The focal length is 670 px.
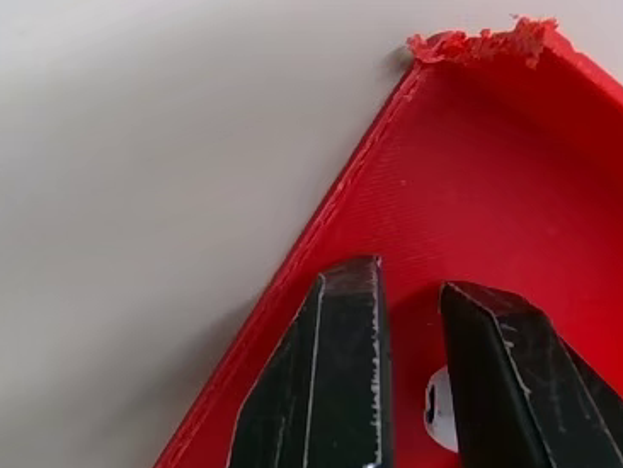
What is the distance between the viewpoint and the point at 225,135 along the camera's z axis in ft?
0.32

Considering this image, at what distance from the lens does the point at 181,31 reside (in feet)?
0.31

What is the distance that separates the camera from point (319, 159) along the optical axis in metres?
0.10

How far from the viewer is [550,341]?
76mm

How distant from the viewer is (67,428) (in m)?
0.10

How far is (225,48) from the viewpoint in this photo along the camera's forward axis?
0.312 feet

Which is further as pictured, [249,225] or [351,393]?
[249,225]

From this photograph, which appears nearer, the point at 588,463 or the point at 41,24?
the point at 588,463

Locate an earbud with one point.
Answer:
[440, 409]

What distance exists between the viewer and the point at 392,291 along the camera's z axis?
107mm

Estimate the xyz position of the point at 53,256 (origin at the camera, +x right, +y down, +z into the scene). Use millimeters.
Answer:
(-36, 3, 96)

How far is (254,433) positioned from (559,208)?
0.219 feet

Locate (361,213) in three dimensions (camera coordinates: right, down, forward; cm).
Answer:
(0.8, -0.3, 10.3)

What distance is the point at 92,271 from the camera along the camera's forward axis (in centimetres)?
9.7

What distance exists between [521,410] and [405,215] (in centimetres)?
4.5

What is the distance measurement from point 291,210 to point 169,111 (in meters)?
0.02
